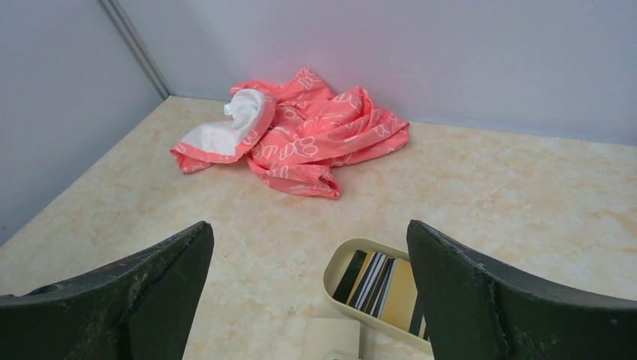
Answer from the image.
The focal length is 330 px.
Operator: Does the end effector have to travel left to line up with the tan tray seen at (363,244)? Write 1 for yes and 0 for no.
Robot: 0
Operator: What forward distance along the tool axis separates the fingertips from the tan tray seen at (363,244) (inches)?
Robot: 5.9 in along the approach axis.
